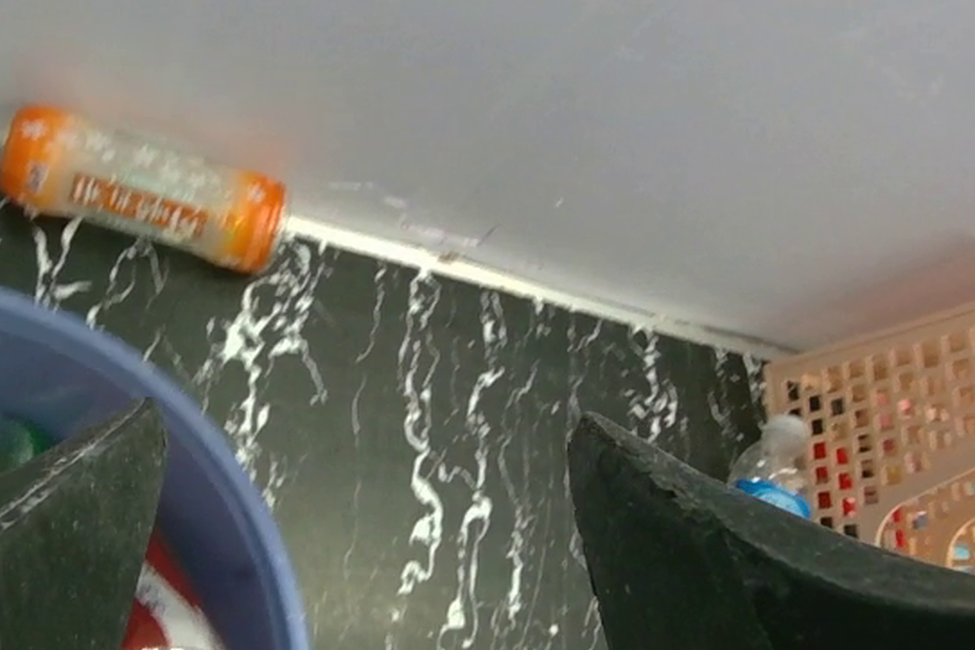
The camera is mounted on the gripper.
(1) Suppose the image is cut in two down the middle and only the left piece is saved. Is the part of the blue bin at (40,363) in the saved piece?
Solution: Yes
(2) Suppose the bottle at (70,167) were carried across to the other side of the gripper. Would the gripper then be to the right of it, as the camera sees it?
Solution: No
